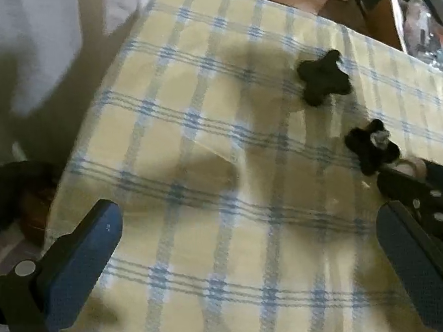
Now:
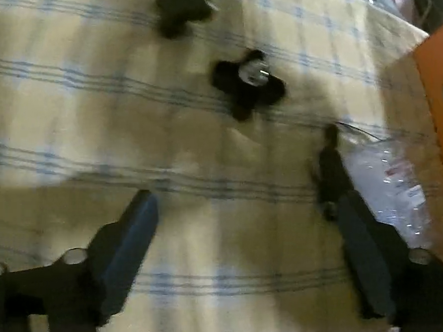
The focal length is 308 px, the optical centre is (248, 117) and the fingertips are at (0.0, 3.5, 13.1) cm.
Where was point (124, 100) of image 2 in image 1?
[286, 156]
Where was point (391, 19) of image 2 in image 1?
out of view
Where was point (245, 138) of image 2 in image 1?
[371, 188]
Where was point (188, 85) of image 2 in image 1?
[330, 146]
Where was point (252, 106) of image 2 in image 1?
[377, 165]
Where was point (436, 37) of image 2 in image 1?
out of view
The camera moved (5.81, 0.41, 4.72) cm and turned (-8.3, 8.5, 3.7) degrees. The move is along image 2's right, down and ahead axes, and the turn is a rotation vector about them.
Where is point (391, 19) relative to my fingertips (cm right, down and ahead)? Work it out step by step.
Match in image 1: out of view, so can't triangulate
Estimated depth ≈ 29.4 cm
Right of the camera ≈ 15.4 cm
Down from the camera ≈ -10.6 cm
From the fingertips = (right, down, depth) − fingertips = (15.4, -10.6, 29.4) − (0.0, 3.5, 13.1) = (15.4, -14.1, 16.3) cm
Between the fingers? no
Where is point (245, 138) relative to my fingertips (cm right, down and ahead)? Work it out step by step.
Match in image 1: (371, 188)
Lens distortion: too large to triangulate
Estimated depth ≈ 16.4 cm
Right of the camera = (x − centre x) × depth ÷ focal length = (245 − 248) × 16.4 ÷ 308 = -0.2 cm
Down from the camera = (y − centre y) × depth ÷ focal length = (138 − 117) × 16.4 ÷ 308 = 1.1 cm
From the fingertips = (right, down, depth) − fingertips = (-0.2, 1.1, 16.4) − (0.0, 3.5, 13.1) = (-0.2, -2.4, 3.3) cm
Between the fingers? no
